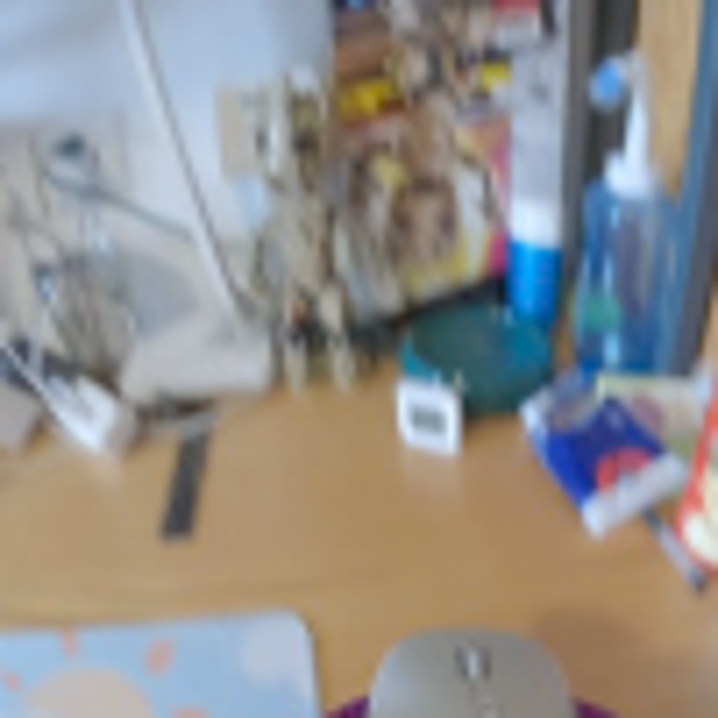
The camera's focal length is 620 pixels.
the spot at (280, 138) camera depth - 17 inches
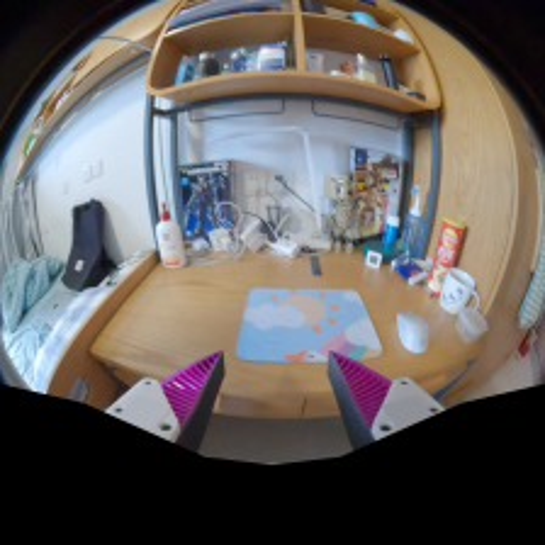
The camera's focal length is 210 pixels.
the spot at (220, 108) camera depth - 23 inches
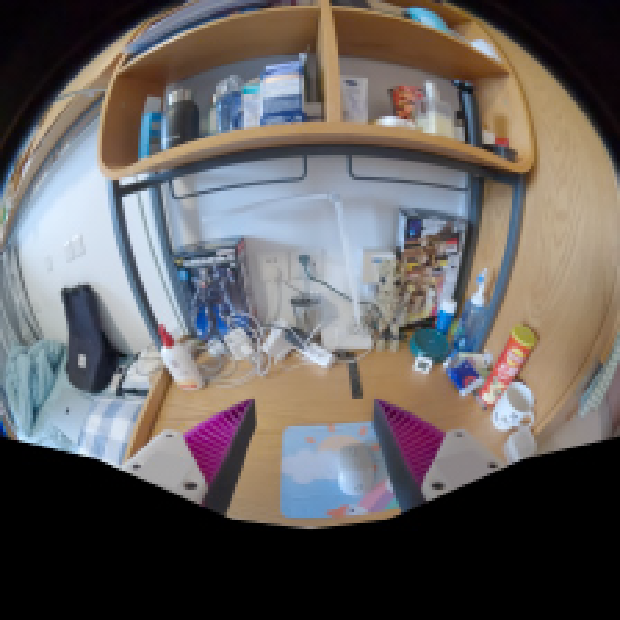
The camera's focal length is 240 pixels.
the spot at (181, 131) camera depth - 10 inches
